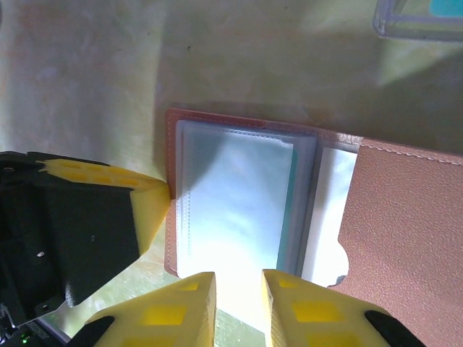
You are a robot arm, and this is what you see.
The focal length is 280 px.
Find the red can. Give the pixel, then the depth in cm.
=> red can not found
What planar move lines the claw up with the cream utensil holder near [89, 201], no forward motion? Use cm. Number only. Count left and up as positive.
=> no cream utensil holder in this image
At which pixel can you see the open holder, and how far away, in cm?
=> [405, 217], 9.6 centimeters
